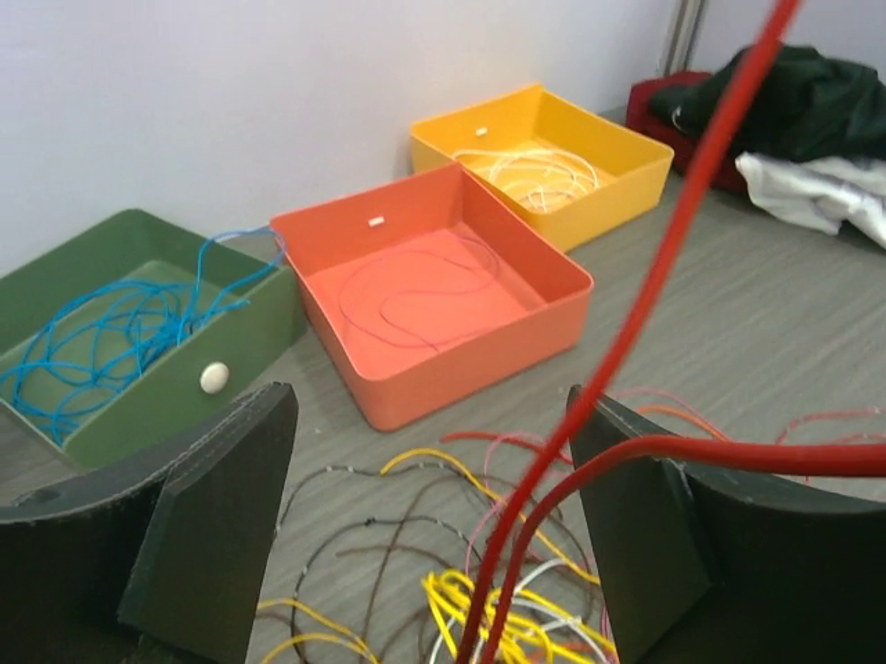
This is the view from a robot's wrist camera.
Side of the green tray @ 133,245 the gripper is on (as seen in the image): right
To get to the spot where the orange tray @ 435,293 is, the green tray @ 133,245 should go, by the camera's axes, 27.2 cm right, 4.5 cm down and 1.5 cm back.
